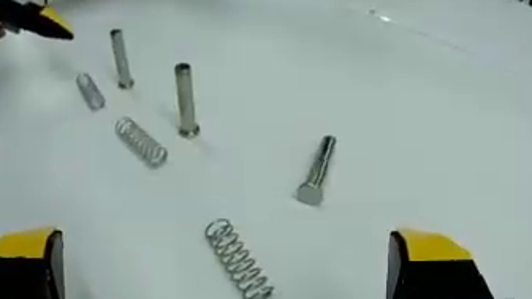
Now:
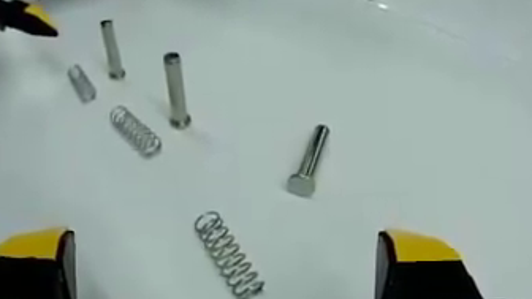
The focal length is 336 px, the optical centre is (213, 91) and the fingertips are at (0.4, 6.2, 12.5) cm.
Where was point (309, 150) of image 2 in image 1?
[317, 159]
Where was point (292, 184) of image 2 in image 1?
[301, 193]
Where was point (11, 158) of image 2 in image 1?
[20, 164]
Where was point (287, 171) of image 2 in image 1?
[296, 181]
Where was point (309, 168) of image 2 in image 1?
[318, 177]
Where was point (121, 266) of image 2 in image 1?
[127, 273]
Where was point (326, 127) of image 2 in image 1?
[334, 137]
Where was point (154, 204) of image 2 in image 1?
[162, 213]
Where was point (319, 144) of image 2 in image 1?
[326, 154]
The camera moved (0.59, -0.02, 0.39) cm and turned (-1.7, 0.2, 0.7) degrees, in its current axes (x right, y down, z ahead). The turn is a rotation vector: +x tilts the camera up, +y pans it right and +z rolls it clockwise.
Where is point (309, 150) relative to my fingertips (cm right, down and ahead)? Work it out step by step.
In image 1: (317, 159)
Lens distortion: small
Corrected for the turn = (317, 159) rotated by (1.7, -0.2, -0.7) degrees = (316, 147)
Disparity in x = 316 - 309 = 7 px, too small to triangulate
Estimated depth: about 21.9 cm
Right of the camera: about 6.5 cm
Down from the camera: about 4.0 cm
From the fingertips = (right, down, depth) - fingertips = (6.5, 4.0, 21.9) - (0.4, 6.2, 12.5) = (6.1, -2.2, 9.4) cm
Between the fingers? no
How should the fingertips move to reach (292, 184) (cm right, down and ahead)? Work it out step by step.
In image 1: (301, 193)
Lens distortion: small
Corrected for the turn = (301, 193) rotated by (1.7, -0.2, -0.7) degrees = (300, 181)
Disparity in x = 300 - 292 = 8 px, too small to triangulate
Estimated depth: about 19.7 cm
Right of the camera: about 4.8 cm
Down from the camera: about 5.7 cm
From the fingertips = (right, down, depth) - fingertips = (4.8, 5.7, 19.7) - (0.4, 6.2, 12.5) = (4.4, -0.5, 7.2) cm
Between the fingers? no
